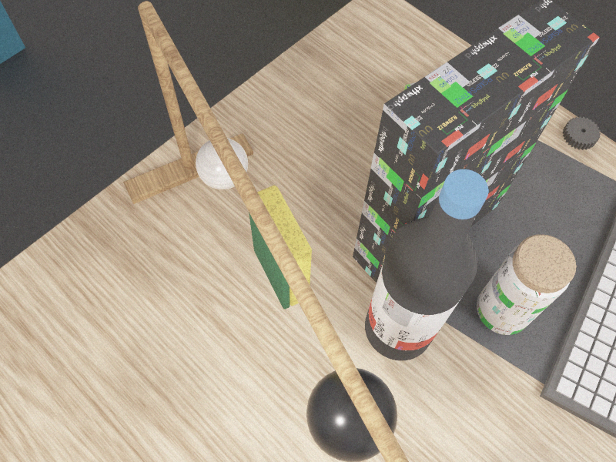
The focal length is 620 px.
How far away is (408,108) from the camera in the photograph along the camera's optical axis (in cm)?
47.1

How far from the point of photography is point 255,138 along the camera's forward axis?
80.0 centimetres

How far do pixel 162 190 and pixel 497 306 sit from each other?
0.41 m

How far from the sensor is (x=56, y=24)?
6.428ft

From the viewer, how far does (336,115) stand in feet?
2.69

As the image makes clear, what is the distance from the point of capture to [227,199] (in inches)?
29.87

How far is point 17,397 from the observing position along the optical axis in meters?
0.65

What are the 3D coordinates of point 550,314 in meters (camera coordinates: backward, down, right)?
(-0.700, 0.094, 0.273)

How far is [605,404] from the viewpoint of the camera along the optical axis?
2.098ft

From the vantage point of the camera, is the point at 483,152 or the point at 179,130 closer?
the point at 483,152

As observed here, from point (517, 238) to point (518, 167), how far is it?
10.5 centimetres

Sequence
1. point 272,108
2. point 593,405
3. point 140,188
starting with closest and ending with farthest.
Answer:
point 593,405 → point 140,188 → point 272,108

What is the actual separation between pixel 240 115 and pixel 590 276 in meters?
0.47

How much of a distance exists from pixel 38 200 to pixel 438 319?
1.41 metres

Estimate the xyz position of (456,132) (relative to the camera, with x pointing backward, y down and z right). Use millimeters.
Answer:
(-463, -74, 111)

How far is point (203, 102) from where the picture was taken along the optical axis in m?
0.49

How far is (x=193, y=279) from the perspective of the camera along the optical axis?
2.333 feet

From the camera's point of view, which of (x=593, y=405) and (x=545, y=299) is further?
(x=593, y=405)

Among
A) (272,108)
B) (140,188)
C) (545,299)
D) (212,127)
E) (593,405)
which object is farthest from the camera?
(272,108)

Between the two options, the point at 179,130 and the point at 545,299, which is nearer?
the point at 545,299

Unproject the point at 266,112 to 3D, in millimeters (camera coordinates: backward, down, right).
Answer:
(-820, -157, -54)

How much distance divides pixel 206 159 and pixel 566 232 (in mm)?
470

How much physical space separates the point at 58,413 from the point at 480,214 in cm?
51.1
